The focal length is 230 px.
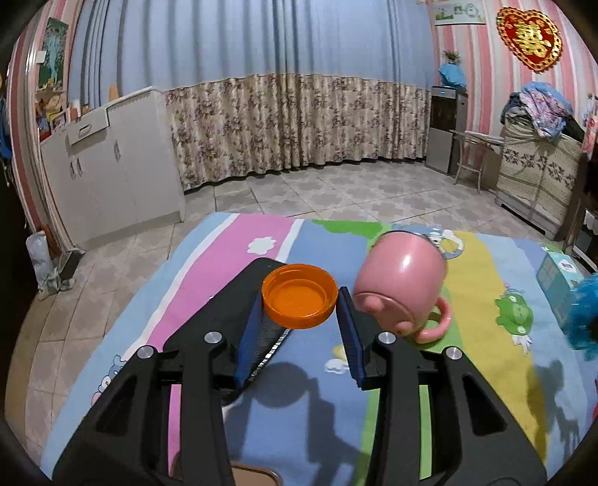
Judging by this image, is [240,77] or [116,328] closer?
[116,328]

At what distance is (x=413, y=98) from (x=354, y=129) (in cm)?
89.5

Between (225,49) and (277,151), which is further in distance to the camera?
(277,151)

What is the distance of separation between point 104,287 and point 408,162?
3.111 metres

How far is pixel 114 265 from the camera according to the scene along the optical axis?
3.415 ft

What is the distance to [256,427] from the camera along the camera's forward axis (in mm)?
116

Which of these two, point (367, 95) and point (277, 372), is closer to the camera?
point (277, 372)

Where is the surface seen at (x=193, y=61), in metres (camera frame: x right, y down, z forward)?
(-0.864, -1.452, 1.338)

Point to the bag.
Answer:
[585, 310]

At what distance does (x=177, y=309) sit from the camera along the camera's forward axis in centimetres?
20.2

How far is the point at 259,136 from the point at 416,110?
1849 millimetres

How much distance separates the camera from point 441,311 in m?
0.180

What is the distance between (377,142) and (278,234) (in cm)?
243.5

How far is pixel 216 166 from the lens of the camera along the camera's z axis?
191.2 cm

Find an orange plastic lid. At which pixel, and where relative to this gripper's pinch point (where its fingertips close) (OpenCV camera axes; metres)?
[298, 301], offset (0.000, -0.003, -0.018)

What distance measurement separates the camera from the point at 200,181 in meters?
1.892

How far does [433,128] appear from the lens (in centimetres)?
214.2

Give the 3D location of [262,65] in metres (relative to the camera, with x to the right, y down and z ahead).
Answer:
(-0.307, -1.475, 1.565)

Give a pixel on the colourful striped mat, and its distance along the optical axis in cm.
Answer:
(478, 284), 20.9 cm

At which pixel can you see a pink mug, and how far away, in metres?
(404, 284), 0.152 metres

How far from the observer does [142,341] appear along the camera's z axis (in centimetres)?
16.8
